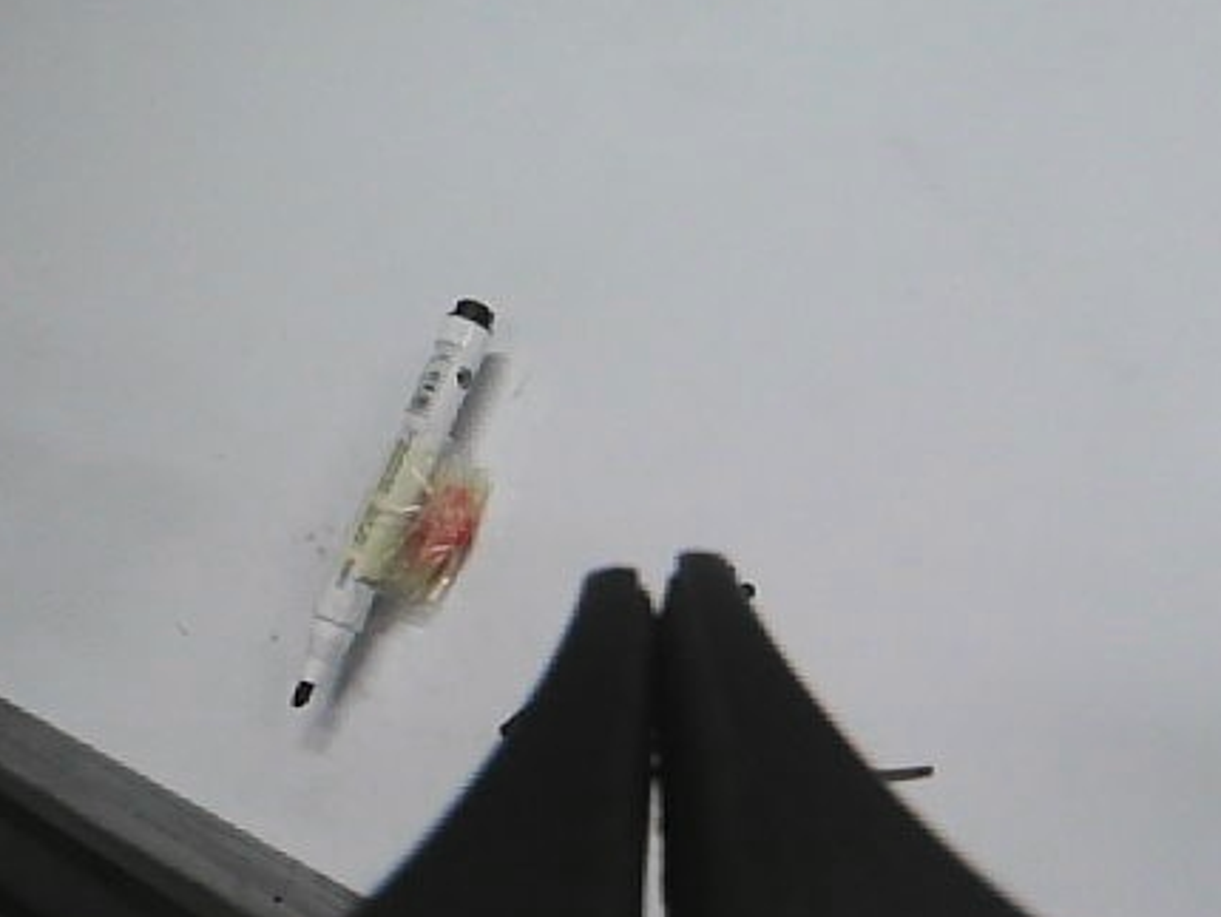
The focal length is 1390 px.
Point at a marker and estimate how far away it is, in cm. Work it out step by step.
Pixel: (396, 501)
Edge pixels: (301, 705), (481, 304)
Size in the image = √((481 − 301)² + (705 − 304)²) = 440 px
Real size ≈ 12.9 cm
Depth = focal length × real size ÷ size in the image = 1390 × 12.9 ÷ 440 = 40.8 cm
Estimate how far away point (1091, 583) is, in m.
0.33
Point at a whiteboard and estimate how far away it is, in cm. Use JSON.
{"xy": [929, 69], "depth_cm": 42.5}
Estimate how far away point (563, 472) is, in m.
0.42
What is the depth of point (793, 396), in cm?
39.3
